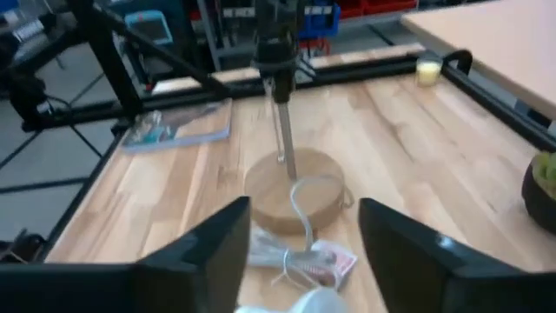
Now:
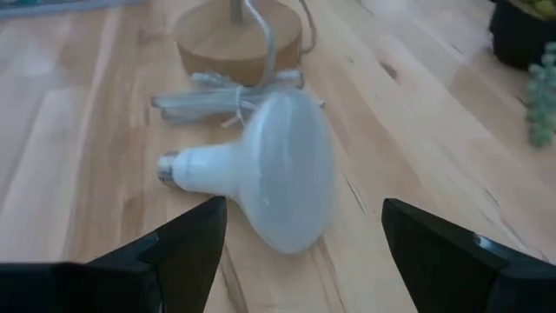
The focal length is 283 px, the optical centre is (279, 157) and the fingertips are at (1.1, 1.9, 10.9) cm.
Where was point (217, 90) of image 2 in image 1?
[271, 250]
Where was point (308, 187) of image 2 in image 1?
out of view
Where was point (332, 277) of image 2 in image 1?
out of view
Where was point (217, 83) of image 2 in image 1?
[271, 242]
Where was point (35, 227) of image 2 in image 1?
out of view
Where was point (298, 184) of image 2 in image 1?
out of view
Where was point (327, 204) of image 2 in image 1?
out of view
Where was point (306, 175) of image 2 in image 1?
out of view
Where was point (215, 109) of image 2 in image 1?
[268, 265]
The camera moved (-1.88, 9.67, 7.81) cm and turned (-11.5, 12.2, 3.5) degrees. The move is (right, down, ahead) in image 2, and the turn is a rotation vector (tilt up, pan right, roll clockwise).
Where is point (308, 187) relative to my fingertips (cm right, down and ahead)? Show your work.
In image 1: out of view, so can't triangulate
Depth by eye ≈ 16.2 cm
Right of the camera = (x − centre x) × depth ÷ focal length = (308 − 279) × 16.2 ÷ 283 = 1.7 cm
Down from the camera = (y − centre y) × depth ÷ focal length = (187 − 157) × 16.2 ÷ 283 = 1.7 cm
From the fingertips = (right, down, depth) − fingertips = (1.7, 1.7, 16.2) − (1.1, 1.9, 10.9) = (0.6, -0.2, 5.3) cm
Would the fingertips close on that exact spot? no
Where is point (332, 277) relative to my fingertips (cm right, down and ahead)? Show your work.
In image 1: out of view, so can't triangulate
Depth by eye ≈ 16.6 cm
Right of the camera = (x − centre x) × depth ÷ focal length = (332 − 279) × 16.6 ÷ 283 = 3.1 cm
Down from the camera = (y − centre y) × depth ÷ focal length = (277 − 157) × 16.6 ÷ 283 = 7.0 cm
From the fingertips = (right, down, depth) − fingertips = (3.1, 7.0, 16.6) − (1.1, 1.9, 10.9) = (2.0, 5.1, 5.7) cm
Would the fingertips close on that exact spot? no
